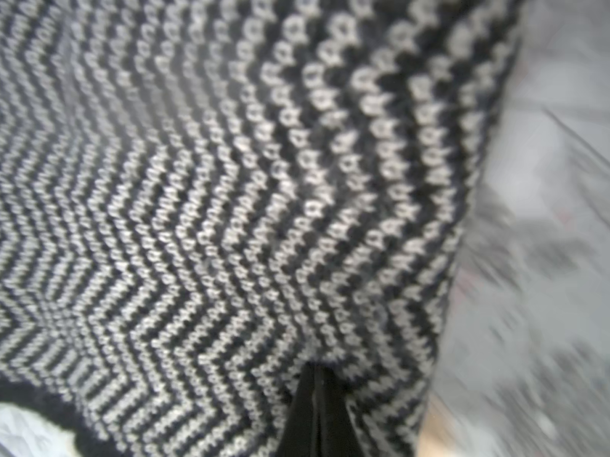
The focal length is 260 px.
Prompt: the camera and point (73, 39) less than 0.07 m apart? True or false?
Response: false

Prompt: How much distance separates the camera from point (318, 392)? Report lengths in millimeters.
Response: 76 mm

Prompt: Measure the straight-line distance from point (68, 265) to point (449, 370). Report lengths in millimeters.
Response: 159 mm

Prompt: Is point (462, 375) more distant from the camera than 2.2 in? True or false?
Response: true

